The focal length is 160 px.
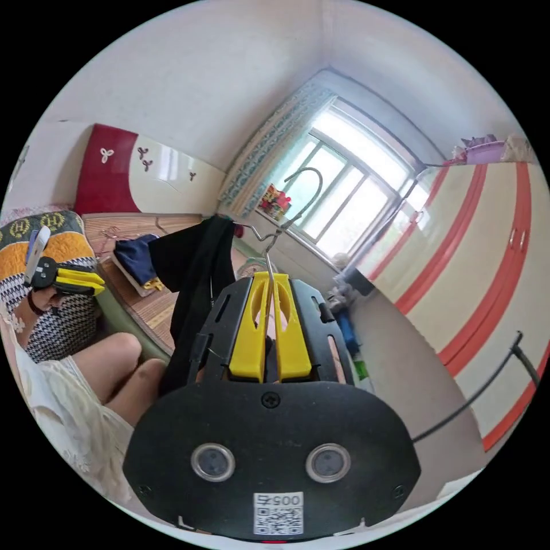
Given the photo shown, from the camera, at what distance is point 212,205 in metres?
2.048

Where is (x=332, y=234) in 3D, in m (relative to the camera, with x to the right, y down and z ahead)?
(0.898, -0.716, 2.460)

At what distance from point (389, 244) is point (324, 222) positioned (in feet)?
4.015

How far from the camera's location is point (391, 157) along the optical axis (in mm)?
1701

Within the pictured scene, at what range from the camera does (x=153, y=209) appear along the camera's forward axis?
1.126m

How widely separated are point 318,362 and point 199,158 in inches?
77.31

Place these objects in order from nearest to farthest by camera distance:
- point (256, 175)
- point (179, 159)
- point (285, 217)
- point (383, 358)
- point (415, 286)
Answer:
point (415, 286) < point (179, 159) < point (383, 358) < point (256, 175) < point (285, 217)

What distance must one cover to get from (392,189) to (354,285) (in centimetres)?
172.8

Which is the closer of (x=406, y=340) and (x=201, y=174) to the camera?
(x=406, y=340)

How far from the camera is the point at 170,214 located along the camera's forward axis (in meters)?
1.388

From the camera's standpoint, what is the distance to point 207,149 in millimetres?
1297

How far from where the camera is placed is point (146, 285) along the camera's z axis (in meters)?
0.645

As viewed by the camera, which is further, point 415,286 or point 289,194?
point 289,194

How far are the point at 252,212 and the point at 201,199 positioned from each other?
2.407ft

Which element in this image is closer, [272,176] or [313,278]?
[272,176]

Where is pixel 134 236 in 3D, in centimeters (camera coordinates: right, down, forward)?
(-105.8, -30.5, 88.8)

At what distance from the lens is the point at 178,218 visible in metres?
1.511

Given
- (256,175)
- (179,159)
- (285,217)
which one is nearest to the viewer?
(179,159)

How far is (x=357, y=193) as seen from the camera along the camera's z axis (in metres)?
2.164

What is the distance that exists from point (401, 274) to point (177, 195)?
215.8 cm

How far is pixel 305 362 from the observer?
0.062m

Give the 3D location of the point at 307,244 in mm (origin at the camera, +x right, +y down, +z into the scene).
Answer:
(439, -477, 2246)

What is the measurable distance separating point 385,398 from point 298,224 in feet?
8.117
